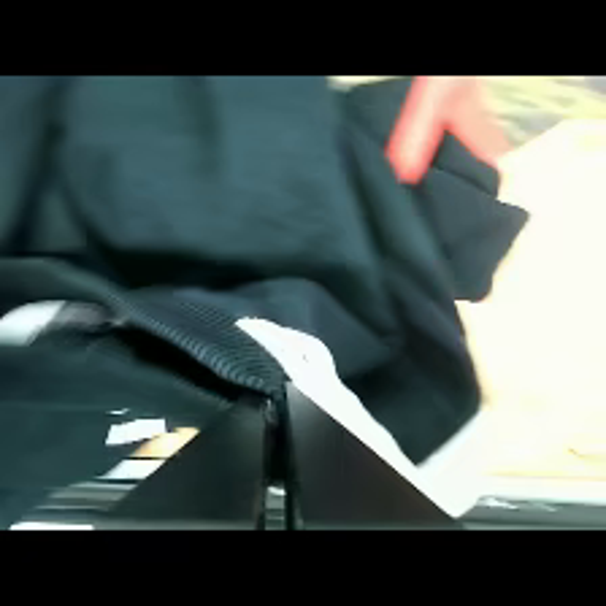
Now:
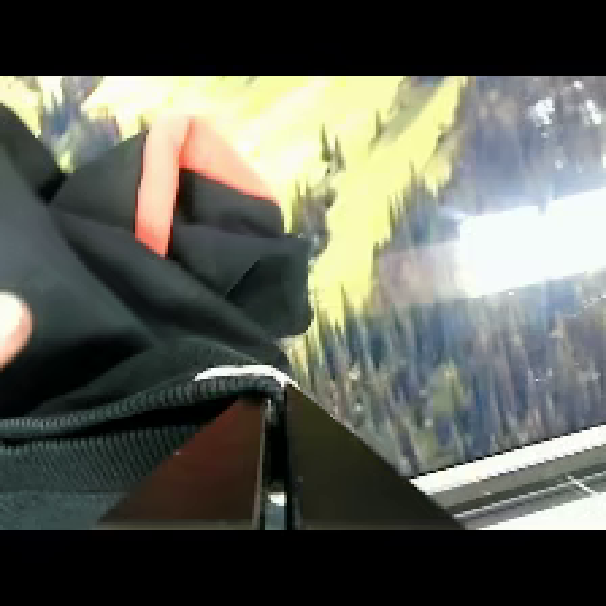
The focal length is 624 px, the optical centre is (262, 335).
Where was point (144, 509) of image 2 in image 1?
on the gripper
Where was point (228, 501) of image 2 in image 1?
on the gripper
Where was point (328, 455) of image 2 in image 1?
on the gripper
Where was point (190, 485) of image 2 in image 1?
on the gripper
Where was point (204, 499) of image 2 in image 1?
on the gripper
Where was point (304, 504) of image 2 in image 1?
on the gripper
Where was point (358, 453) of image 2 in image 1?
on the gripper
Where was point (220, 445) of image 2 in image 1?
on the gripper
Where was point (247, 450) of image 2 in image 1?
on the gripper
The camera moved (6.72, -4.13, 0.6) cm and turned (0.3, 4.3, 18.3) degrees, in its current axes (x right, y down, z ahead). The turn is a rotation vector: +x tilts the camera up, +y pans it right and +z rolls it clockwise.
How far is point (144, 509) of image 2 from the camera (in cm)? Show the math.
Match in image 1: it moves with the camera, so can't triangulate
Depth by eye ≈ 9.8 cm
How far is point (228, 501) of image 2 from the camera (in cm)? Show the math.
Match in image 1: it moves with the camera, so can't triangulate
Depth by eye ≈ 10.2 cm
